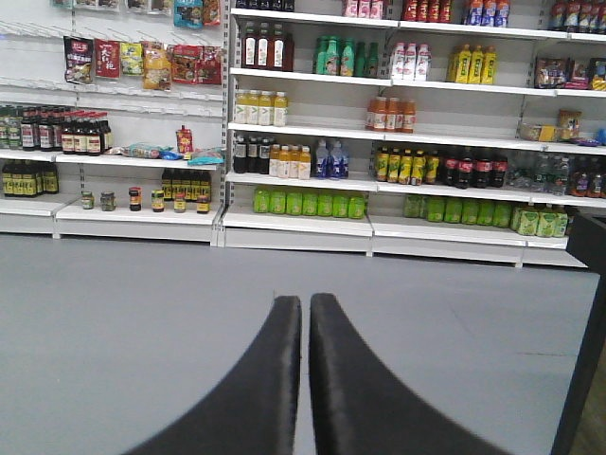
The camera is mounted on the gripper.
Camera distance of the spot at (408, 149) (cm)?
279.1 cm.
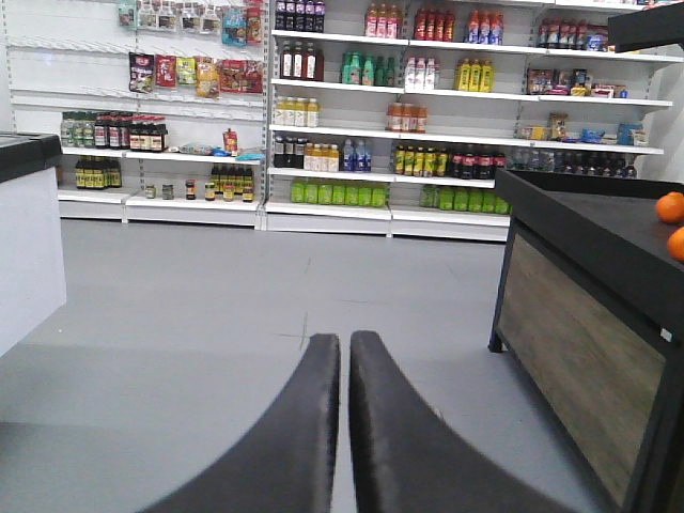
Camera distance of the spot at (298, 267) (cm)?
301.8 cm.
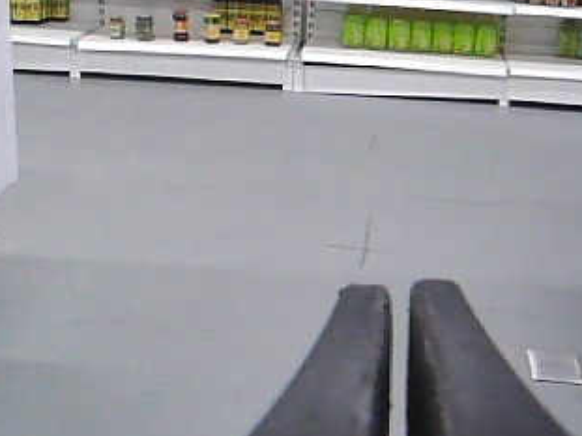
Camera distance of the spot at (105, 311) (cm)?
215.6 cm.
